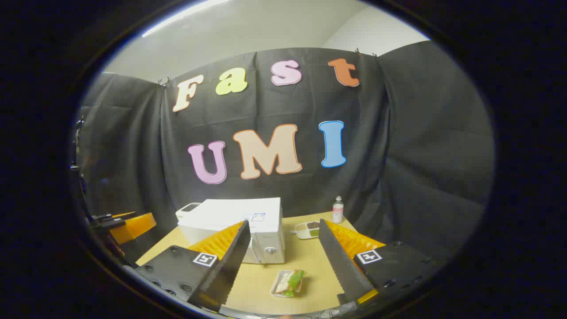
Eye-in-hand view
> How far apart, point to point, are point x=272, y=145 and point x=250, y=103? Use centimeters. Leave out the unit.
31.8
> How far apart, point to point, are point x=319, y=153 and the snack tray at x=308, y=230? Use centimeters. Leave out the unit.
50.0
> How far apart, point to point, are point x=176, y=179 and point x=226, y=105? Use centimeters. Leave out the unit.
70.3
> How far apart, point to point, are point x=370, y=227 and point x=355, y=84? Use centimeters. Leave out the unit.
119.3
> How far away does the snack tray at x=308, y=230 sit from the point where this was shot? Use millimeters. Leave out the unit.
701
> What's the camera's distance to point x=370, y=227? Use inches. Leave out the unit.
33.4
